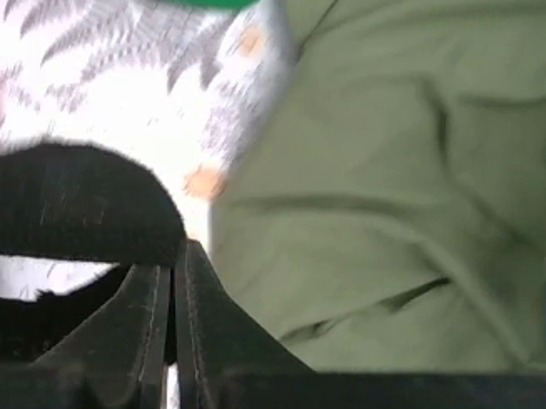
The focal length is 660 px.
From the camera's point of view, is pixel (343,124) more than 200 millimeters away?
yes

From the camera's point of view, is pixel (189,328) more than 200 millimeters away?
no

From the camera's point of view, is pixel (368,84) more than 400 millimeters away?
no

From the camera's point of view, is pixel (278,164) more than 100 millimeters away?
yes

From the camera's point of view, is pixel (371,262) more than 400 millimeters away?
no

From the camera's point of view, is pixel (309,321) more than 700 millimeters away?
no

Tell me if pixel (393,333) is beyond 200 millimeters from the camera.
yes

